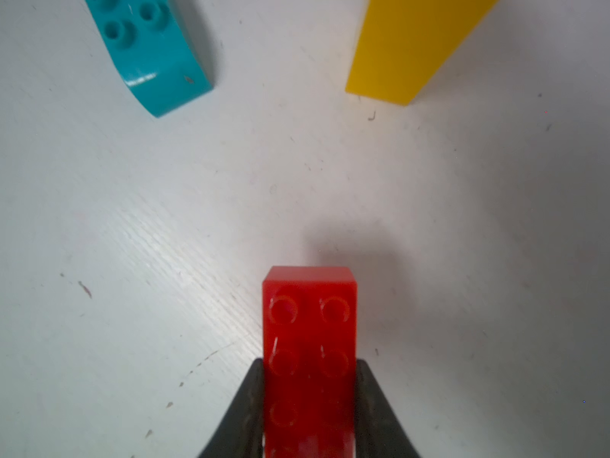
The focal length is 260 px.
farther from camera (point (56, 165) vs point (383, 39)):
point (56, 165)
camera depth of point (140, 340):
130 millimeters
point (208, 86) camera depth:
121 millimeters
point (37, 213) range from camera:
127 millimeters
